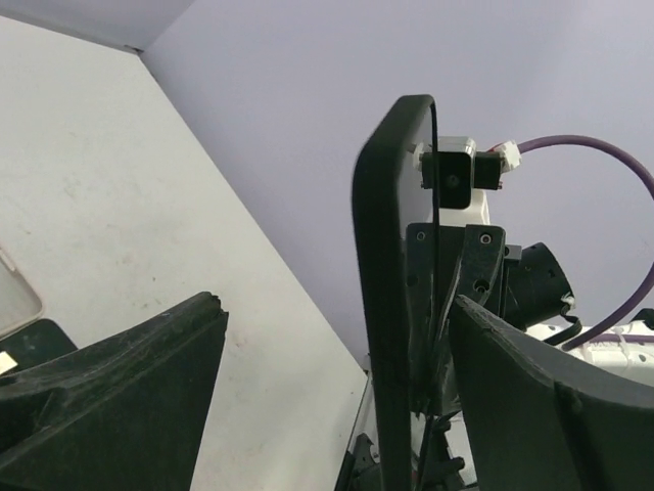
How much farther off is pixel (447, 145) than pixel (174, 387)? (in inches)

6.3 inches behind.

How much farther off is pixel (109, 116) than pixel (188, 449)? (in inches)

19.3 inches behind.

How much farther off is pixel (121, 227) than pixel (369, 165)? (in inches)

15.7 inches behind.

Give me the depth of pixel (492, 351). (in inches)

4.0 inches, roughly.

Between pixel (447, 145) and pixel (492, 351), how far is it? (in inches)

Roughly 7.6 inches in a straight line.

